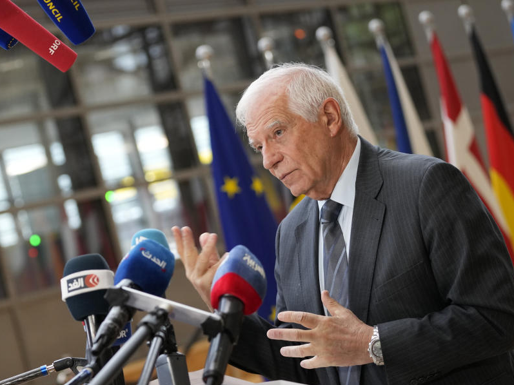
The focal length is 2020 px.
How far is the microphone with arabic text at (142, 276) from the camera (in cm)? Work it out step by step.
Opposite edges: (146, 229), (98, 354)
Real size across the view ≈ 19.4 cm
Size in the image = √((146 − 98)² + (354 − 229)²) = 134 px
Distance from the camera = focal length × real size / size in the image = 2020 × 19.4 / 134 = 292.4 cm
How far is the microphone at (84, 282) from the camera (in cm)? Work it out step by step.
Opposite edges: (81, 255), (81, 321)
Real size across the view ≈ 9.8 cm
Size in the image = 321 − 255 = 66 px
Distance from the camera = focal length × real size / size in the image = 2020 × 9.8 / 66 = 299.9 cm
